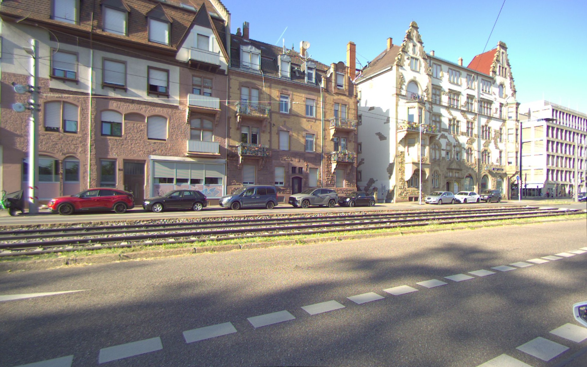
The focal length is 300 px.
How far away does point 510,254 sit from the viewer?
22.4ft

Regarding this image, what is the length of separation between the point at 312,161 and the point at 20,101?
22871 millimetres

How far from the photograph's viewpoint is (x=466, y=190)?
122 feet

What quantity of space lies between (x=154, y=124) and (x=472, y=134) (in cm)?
4328

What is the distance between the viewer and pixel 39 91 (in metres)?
20.0

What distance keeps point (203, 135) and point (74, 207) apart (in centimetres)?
1095

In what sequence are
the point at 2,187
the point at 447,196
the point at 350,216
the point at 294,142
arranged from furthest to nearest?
the point at 447,196 → the point at 294,142 → the point at 2,187 → the point at 350,216

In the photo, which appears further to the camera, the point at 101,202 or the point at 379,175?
the point at 379,175

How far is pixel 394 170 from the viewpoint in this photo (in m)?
36.3

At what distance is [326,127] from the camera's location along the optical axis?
31.5 m

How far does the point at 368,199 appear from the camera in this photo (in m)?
28.6

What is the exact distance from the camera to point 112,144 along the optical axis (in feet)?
72.5

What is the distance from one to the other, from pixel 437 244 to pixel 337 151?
24002mm

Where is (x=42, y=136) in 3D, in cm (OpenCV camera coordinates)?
(-1692, -314, 2011)

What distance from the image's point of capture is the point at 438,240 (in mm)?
8151

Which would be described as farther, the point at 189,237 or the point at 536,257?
the point at 189,237

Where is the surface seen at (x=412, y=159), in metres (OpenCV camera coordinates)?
(14.14, -3.04, 36.29)

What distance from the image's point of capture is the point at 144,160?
76.0ft

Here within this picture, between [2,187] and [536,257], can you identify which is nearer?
[536,257]

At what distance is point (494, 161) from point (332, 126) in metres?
32.8

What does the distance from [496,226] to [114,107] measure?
2457 cm

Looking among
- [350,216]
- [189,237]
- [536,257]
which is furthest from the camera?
[350,216]

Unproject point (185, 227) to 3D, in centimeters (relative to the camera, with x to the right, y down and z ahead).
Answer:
(-415, 151, 1134)
